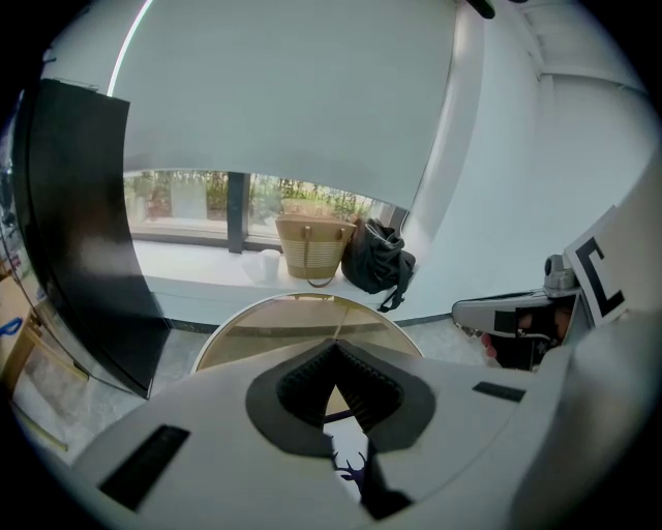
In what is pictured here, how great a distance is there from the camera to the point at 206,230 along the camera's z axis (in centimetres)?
71.5

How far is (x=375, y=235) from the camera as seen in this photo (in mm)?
568

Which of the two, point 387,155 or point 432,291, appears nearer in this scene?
point 387,155

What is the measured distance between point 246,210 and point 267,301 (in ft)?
1.633

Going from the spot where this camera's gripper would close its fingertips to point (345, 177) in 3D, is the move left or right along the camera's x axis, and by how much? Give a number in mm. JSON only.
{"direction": "right", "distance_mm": 48}

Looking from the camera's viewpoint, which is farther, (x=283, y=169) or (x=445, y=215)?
(x=445, y=215)

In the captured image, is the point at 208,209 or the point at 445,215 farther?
the point at 208,209

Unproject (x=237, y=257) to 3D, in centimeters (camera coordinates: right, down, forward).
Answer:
(-46.0, -2.9, 68.2)

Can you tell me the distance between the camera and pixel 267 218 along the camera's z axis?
0.822 m

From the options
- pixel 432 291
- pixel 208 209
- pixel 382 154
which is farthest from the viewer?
pixel 432 291

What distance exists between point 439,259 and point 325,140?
0.800 m

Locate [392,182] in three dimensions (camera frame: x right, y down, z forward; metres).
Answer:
(0.287, -0.390, 0.678)

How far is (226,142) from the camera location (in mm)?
425

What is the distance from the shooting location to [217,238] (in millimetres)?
684

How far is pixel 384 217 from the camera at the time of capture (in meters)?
0.993

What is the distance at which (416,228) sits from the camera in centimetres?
77.9

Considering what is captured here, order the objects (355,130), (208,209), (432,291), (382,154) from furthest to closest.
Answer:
(432,291)
(208,209)
(382,154)
(355,130)

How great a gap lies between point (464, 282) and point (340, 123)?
4.188 ft

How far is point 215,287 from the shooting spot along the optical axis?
0.517 metres

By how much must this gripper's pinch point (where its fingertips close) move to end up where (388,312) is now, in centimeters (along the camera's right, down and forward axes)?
(33.1, 24.6, 79.2)

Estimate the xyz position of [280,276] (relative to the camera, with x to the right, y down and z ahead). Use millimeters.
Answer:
(-228, 60, 660)

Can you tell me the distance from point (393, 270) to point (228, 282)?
681 millimetres

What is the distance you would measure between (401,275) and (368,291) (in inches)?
6.61

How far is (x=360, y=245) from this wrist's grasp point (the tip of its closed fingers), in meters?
0.493

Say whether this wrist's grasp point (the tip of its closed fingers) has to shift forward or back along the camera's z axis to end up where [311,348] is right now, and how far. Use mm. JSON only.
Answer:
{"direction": "back", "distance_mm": 19}

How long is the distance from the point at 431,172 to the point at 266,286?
972 millimetres

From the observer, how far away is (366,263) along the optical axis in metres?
0.605
